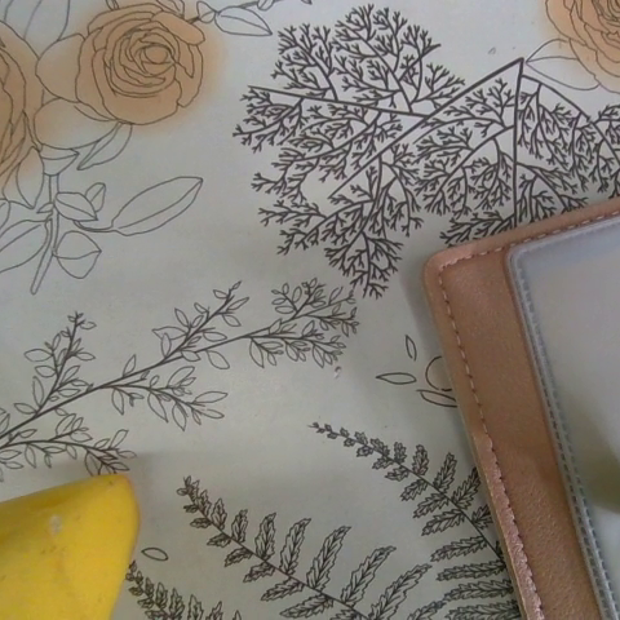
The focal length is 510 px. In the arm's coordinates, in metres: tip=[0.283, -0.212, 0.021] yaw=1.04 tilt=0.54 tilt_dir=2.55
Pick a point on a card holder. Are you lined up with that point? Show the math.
Card holder: pixel (475, 386)
Spot straight below the gripper: (384, 484)
Gap right in the image ≈ 0.019 m
Gap up in the image ≈ 0.019 m
Image right, in the arm's axes = (cos(yaw), sin(yaw)) = (cos(1.04), sin(1.04)) = (0.506, 0.862)
Image up, in the arm's axes = (-sin(yaw), cos(yaw)) = (-0.862, 0.506)
Move = gap right × image right + gap up × image up = 0.019 × (0.506, 0.862) + 0.019 × (-0.862, 0.506) = (-0.007, 0.026) m
New position = tip + move = (0.283, -0.212) + (-0.007, 0.026) = (0.276, -0.186) m
Length of the move = √((-0.007)² + 0.026²) = 0.027 m
Lined up (within 0.02 m)? 0.027 ≥ 0.02, so no
